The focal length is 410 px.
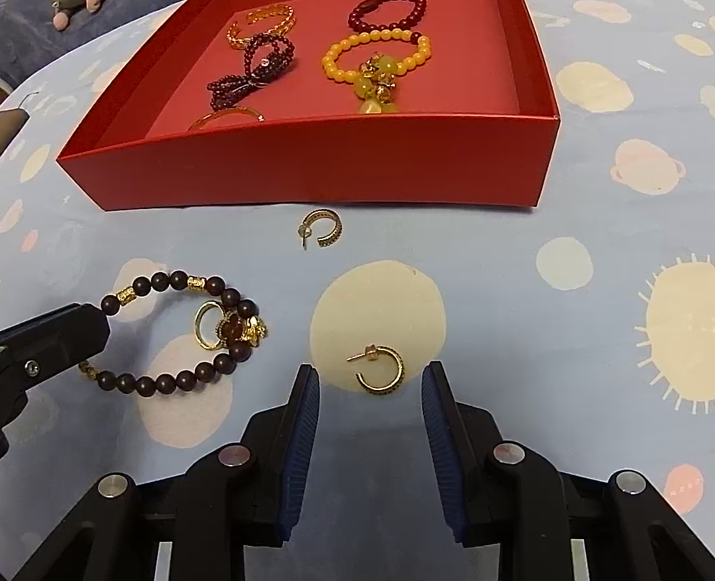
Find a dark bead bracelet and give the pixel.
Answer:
[169, 380]

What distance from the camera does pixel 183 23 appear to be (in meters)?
0.251

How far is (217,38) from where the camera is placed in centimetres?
29.2

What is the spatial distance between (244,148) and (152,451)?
0.429 feet

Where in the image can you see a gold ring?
[208, 324]

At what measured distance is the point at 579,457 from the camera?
11.8 centimetres

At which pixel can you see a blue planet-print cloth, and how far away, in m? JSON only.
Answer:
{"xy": [700, 227], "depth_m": 0.139}

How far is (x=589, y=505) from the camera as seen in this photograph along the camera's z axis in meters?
0.067

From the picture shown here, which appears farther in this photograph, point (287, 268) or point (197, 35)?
point (197, 35)

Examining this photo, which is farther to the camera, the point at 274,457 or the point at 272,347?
the point at 272,347

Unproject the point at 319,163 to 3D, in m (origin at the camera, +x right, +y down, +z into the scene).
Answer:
(-0.015, -0.050, 0.156)

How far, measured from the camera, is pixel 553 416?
127 mm

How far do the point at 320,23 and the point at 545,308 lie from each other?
26.2cm

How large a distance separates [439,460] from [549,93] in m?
0.123

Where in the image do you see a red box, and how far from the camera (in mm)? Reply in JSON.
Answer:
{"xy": [301, 176], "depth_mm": 164}

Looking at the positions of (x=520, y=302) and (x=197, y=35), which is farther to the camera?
(x=197, y=35)

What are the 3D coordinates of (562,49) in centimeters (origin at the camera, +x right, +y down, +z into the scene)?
(13.0, -15.2, 20.4)

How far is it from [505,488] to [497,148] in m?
0.109

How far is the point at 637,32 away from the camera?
0.204m

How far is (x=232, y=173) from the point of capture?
16.9 cm

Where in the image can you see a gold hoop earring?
[378, 371]

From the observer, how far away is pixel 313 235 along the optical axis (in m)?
0.178
